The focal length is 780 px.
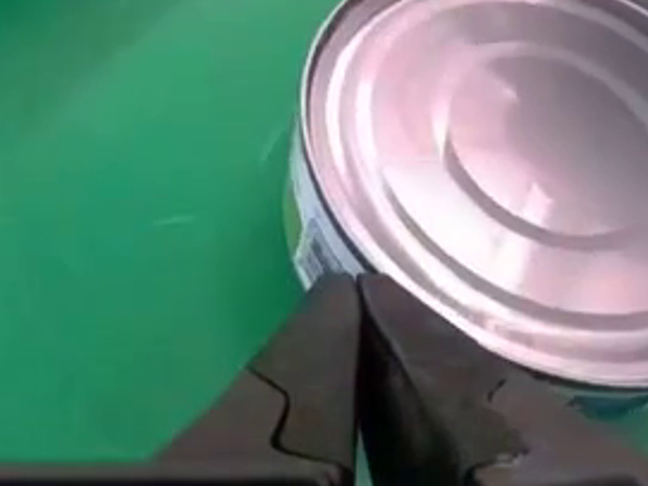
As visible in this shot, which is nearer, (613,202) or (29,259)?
(613,202)

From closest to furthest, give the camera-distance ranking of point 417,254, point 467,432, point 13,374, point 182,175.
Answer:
point 467,432
point 417,254
point 13,374
point 182,175

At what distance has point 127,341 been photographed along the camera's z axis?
0.129 m

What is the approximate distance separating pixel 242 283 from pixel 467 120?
0.162ft

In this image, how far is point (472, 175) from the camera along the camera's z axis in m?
0.109

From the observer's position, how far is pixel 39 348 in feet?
0.413

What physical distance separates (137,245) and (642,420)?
0.094m

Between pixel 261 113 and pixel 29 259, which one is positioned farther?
pixel 261 113

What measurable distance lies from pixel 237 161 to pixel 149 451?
57mm

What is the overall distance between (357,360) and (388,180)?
1.31 inches

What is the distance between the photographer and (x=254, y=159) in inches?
5.95

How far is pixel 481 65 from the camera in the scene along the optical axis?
120 millimetres

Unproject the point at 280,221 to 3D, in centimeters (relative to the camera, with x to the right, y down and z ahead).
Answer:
(-0.8, -0.4, 14.5)

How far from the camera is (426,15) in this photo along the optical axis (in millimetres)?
124

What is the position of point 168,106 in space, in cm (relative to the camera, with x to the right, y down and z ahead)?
(-3.2, -2.8, 15.4)

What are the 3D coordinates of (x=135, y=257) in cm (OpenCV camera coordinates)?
(-3.4, 0.2, 13.7)

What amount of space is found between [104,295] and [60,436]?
2.4cm

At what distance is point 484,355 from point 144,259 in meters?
0.074

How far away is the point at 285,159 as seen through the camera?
152 mm

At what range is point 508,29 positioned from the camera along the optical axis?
0.124 meters

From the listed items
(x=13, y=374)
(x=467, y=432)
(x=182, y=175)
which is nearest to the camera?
(x=467, y=432)

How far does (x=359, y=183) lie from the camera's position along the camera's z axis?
10.6 cm
